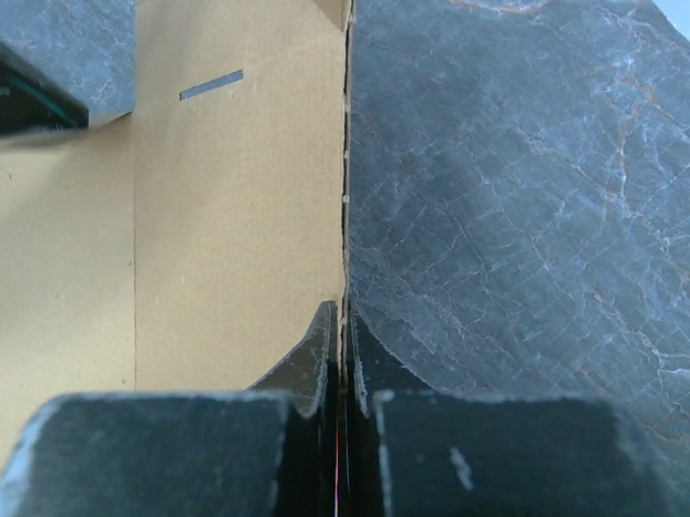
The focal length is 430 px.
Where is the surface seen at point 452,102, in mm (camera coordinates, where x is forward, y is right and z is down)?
(308, 77, -111)

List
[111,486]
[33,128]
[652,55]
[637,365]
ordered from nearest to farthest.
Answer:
[111,486], [33,128], [637,365], [652,55]

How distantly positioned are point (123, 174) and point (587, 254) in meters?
0.289

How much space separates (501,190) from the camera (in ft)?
0.943

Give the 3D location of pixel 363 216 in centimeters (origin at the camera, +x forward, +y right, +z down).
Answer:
(30.2, 1.3, -2.9)

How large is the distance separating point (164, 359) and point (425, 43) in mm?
282

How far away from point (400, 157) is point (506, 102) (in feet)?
0.272

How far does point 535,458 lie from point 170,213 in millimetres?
236

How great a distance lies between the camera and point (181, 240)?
0.232 meters

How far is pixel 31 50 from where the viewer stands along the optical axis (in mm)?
402

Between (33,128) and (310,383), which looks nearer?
(310,383)

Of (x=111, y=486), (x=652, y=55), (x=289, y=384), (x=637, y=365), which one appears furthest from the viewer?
(x=652, y=55)

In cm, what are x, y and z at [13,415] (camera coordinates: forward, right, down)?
(30.5, -23.5, 11.2)

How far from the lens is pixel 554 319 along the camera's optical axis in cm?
26.4

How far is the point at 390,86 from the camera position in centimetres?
32.0

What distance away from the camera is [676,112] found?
0.905 ft

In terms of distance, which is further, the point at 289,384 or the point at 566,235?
the point at 566,235

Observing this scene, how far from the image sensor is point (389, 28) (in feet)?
1.086

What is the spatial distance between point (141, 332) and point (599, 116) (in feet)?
1.056

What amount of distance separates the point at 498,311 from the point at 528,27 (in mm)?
207

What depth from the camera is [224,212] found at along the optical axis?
21.2 centimetres

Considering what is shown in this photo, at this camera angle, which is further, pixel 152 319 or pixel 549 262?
pixel 549 262

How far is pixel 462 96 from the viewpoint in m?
0.307
